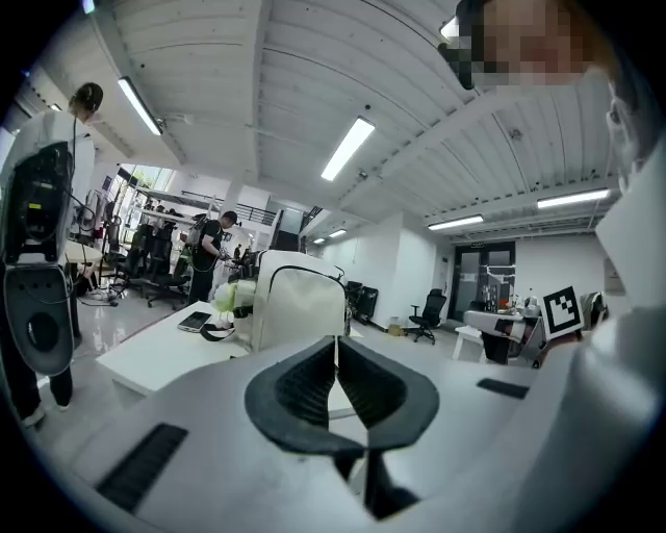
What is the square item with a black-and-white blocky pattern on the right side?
It is a printed visual marker, like those used for camera tracking.

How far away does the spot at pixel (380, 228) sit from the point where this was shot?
About 3.99 m.

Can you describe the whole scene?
A wide fisheye camera looks over a dark gripper toward a white table holding a pale bag and a dark flat device. People stand in the room, including one on the left wearing bulky gear on their back, and black office chairs are scattered about. The room has white walls and a white beamed ceiling with long strip lights.

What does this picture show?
It shows a fisheye view past a dark two-fingered gripper into a bright white workspace with people, tables and office chairs.

